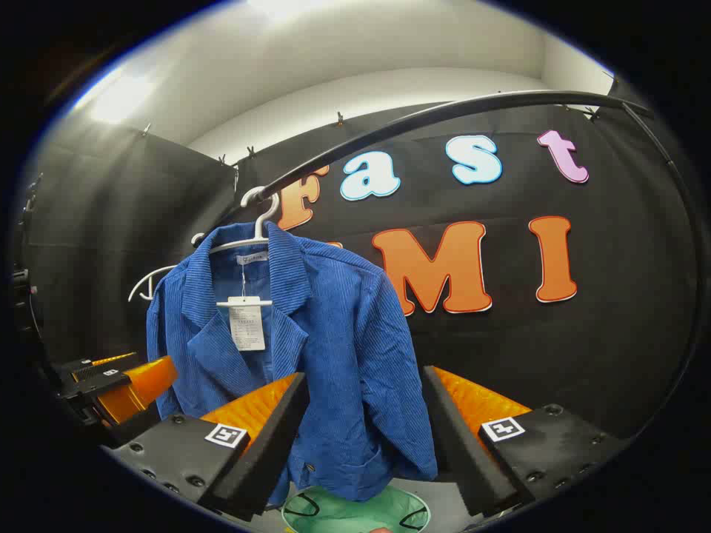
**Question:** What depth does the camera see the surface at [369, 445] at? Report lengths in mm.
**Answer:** Looks like 291 mm.

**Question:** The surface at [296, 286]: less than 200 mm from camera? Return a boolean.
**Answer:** false

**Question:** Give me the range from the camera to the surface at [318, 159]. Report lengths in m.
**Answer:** The depth is 0.26 m.

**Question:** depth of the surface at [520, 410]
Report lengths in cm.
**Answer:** Maybe 6 cm.

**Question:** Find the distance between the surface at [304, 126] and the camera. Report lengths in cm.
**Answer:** The surface at [304, 126] sits about 134 cm away.

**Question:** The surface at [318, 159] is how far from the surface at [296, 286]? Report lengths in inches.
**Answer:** Estimated: 7 in.

